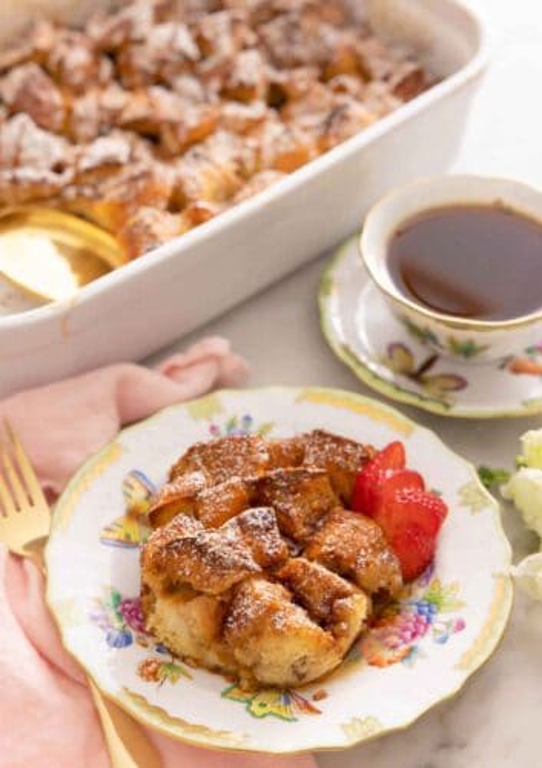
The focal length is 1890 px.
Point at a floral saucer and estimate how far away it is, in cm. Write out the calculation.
Position in the image: (373, 665)
Edges: (46, 559), (507, 610)
Size in pixels = sqrt((507 - 46)^2 + (610 - 559)^2) = 464 px
Physical size ≈ 19.1 cm
Depth = focal length * physical size / size in pixels = 1890 * 19.1 / 464 = 77.8 cm
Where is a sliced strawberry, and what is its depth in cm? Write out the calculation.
Position in the image: (412, 526)
Edges: (407, 489), (418, 575)
Size in pixels = sqrt((418 - 407)^2 + (575 - 489)^2) = 87 px
Physical size ≈ 3.6 cm
Depth = focal length * physical size / size in pixels = 1890 * 3.6 / 87 = 78.2 cm
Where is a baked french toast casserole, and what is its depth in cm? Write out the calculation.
Position in the image: (264, 556)
Edges: (215, 670), (320, 430)
Size in pixels = sqrt((320 - 215)^2 + (670 - 430)^2) = 262 px
Physical size ≈ 10.7 cm
Depth = focal length * physical size / size in pixels = 1890 * 10.7 / 262 = 77.2 cm
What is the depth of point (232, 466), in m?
0.811
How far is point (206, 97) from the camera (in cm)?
100.2
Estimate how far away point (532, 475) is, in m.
0.820
